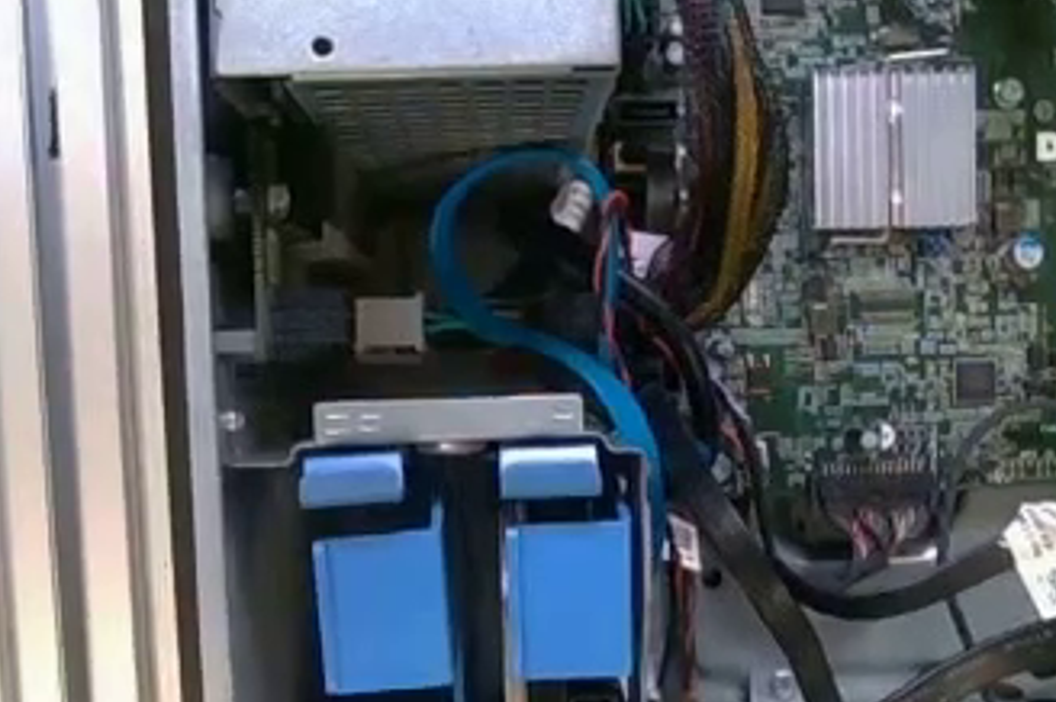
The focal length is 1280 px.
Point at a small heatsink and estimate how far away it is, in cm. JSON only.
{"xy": [896, 146], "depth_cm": 33.3}
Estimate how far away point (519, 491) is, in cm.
20.6
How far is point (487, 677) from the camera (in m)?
0.24
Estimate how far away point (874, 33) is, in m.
0.34
